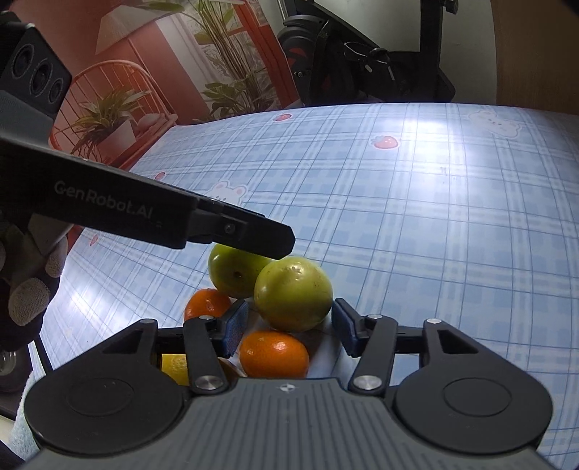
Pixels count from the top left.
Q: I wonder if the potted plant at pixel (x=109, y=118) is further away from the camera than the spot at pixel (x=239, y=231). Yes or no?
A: Yes
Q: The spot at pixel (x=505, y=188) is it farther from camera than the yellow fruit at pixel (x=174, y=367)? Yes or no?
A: Yes
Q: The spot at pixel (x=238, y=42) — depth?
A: 777 mm
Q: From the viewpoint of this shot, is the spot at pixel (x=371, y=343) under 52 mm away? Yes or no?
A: No
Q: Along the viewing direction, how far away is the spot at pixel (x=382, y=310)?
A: 151 mm
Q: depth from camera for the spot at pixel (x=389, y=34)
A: 816 mm
